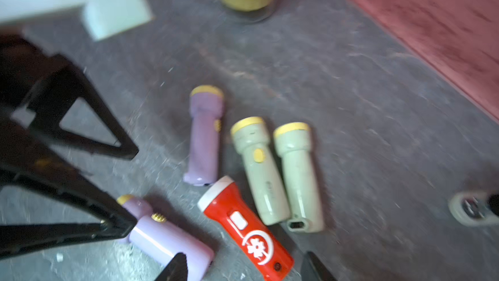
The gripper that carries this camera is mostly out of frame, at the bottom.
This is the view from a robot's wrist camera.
1. Which way to the lilac flashlight at pixel (207,96) from the tool tip, left or right?
left
2. Looking down from my wrist, is the red flashlight at pixel (222,205) off to my left? Write 1 for yes and 0 for no.
1
3. Still short of the lilac flashlight at pixel (207,96) after the jaws advance 9.9 centimetres straight ahead? Write 1 for yes and 0 for no.
1
4. What's the approach distance from the fingertips to the red flashlight at pixel (222,205)? Report lengths in centimetres. Leave out the unit.
9.8
